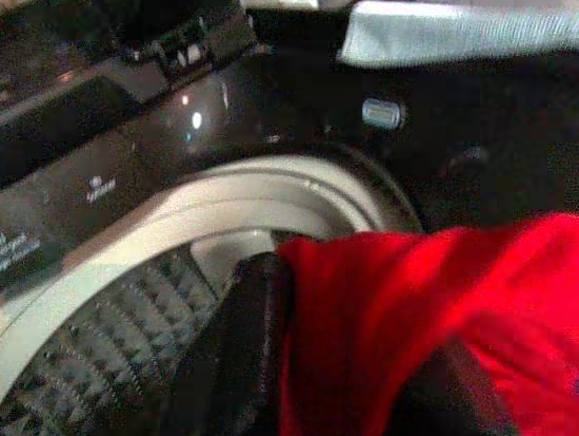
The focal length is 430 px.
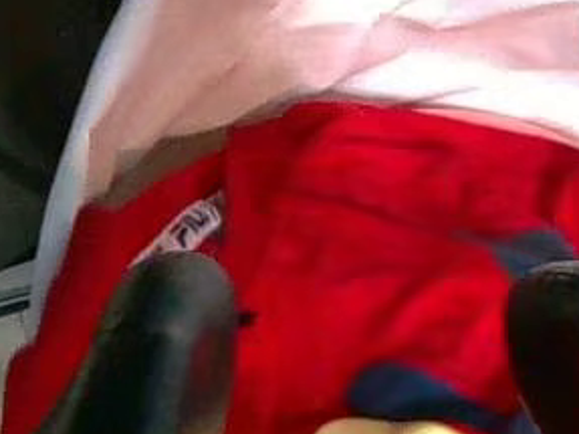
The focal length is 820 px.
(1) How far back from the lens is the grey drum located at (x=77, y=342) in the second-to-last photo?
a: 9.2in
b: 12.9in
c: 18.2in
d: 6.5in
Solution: c
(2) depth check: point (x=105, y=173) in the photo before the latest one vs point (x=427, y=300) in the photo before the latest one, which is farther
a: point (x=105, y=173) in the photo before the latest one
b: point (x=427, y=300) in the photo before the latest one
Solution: a
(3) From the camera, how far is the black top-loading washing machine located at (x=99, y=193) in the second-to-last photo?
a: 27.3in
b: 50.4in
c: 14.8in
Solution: c
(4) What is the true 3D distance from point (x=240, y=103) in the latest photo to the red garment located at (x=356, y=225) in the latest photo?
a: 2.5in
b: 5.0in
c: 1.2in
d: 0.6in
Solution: a
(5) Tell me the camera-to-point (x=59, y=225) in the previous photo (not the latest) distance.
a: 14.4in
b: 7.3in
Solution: a
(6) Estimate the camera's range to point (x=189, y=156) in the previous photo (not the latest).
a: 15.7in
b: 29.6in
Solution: a
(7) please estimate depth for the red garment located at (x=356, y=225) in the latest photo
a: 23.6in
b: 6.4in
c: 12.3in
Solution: c
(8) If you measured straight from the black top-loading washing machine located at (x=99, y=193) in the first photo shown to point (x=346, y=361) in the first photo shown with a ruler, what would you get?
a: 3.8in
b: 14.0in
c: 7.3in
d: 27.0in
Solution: b
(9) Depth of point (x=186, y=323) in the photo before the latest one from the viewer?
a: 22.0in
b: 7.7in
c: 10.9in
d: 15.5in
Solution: a
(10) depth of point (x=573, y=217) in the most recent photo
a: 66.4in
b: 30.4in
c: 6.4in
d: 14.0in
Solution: d
